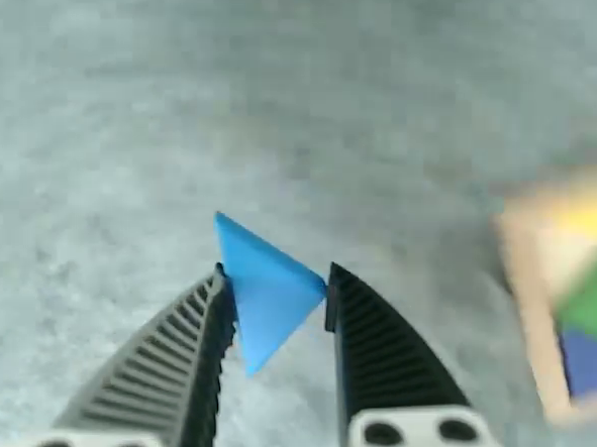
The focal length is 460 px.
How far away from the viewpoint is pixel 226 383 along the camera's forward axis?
200mm

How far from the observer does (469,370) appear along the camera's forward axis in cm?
20.1

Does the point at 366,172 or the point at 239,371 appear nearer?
the point at 366,172

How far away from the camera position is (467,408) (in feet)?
0.263

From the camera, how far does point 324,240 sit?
16.5cm

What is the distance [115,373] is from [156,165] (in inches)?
3.19

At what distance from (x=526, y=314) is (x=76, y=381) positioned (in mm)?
191

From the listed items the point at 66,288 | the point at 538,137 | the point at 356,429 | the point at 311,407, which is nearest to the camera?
the point at 356,429

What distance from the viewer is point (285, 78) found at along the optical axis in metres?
0.136

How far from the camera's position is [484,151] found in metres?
0.149

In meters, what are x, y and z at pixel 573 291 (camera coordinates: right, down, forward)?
(0.103, 0.025, 0.177)

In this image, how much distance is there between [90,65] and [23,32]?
20 millimetres

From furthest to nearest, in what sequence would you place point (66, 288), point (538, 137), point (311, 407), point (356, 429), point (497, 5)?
point (311, 407) → point (66, 288) → point (538, 137) → point (497, 5) → point (356, 429)

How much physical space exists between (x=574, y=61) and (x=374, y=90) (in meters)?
0.059

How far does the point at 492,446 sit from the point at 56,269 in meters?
0.156

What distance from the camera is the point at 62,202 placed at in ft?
0.515

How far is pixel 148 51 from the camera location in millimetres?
135

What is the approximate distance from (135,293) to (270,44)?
0.104 m

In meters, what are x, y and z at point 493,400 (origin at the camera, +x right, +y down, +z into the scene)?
(0.088, 0.079, 0.210)

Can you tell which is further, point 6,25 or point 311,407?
point 311,407

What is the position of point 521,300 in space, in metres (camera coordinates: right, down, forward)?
(0.086, 0.030, 0.181)

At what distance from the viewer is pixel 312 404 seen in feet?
0.684

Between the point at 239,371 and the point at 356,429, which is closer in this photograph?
the point at 356,429
